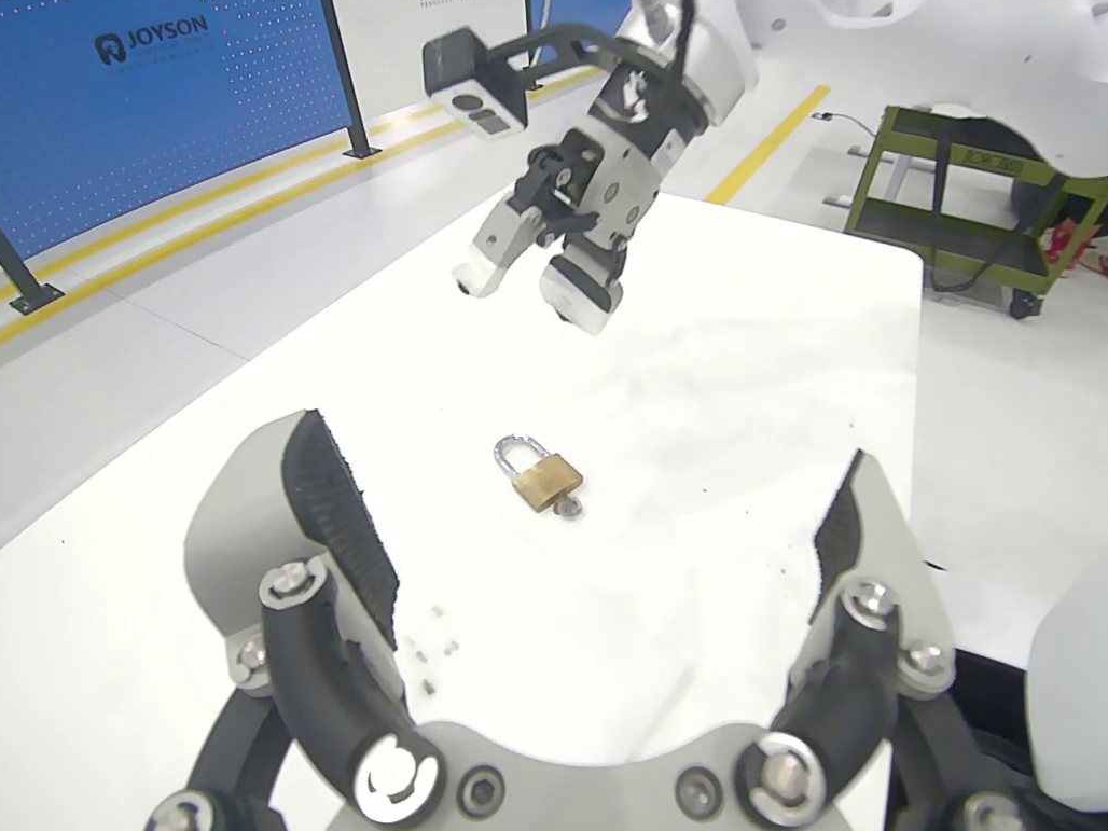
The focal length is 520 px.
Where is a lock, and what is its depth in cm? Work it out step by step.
Pixel: (548, 483)
Opposite edges: (521, 495), (560, 456)
Span in pixels = √((560 − 521)² + (495 − 456)²) = 55 px
Physical span ≈ 4.3 cm
Distance = focal length × physical span ÷ span in pixels = 520 × 4.3 ÷ 55 = 40.7 cm
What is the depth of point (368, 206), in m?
2.11
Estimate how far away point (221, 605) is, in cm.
8.8
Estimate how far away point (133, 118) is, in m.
1.59
